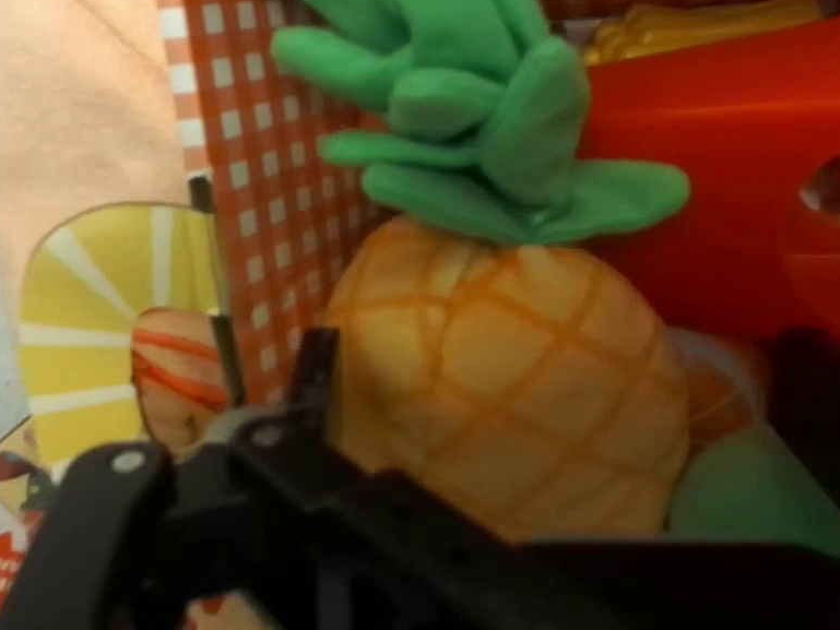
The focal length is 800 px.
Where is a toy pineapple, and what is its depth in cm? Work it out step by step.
Position in the image: (516, 394)
Edge pixels: (378, 229), (686, 183)
Apparent size = sqrt((686 - 378)**2 + (229 - 183)**2) = 311 px
True size ~ 6.3 cm
Distance from the camera = focal length * true size / apparent size = 800 * 6.3 / 311 = 16.2 cm
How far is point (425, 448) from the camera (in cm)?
15.4
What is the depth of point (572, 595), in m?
0.076
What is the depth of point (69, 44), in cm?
23.7
